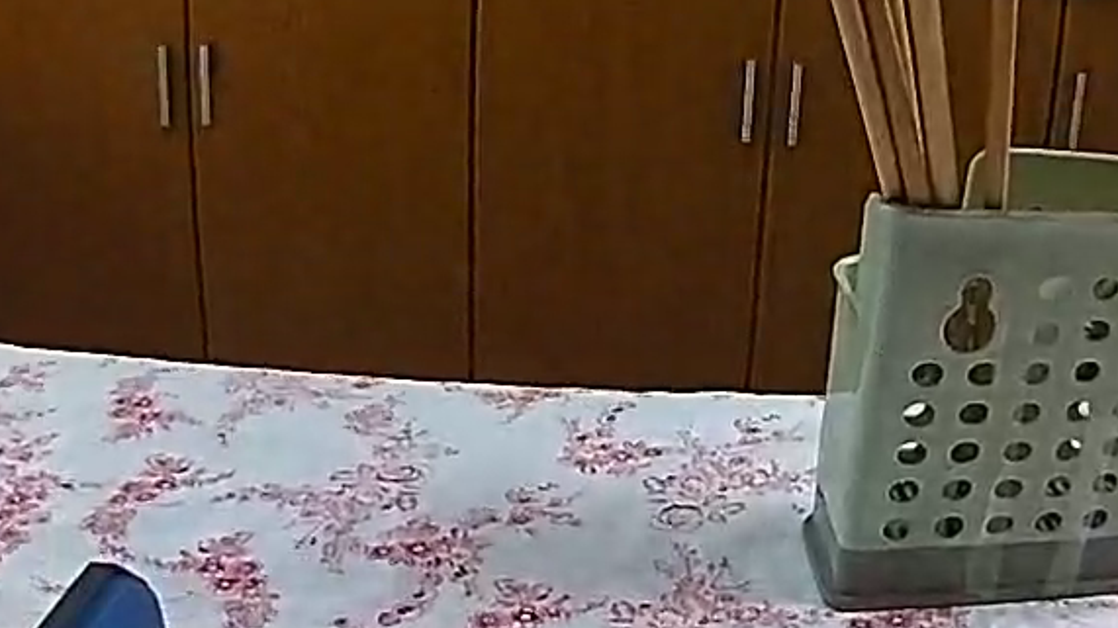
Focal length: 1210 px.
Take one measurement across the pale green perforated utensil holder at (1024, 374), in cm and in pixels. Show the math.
Actual size: about 15.4 cm
Edge pixels: (1010, 599), (1062, 154)
Size in pixels = sqrt((1062 - 1010)^2 + (599 - 154)^2) = 448 px
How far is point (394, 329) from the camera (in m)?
1.606
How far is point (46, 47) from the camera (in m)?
1.456
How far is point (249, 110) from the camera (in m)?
1.498
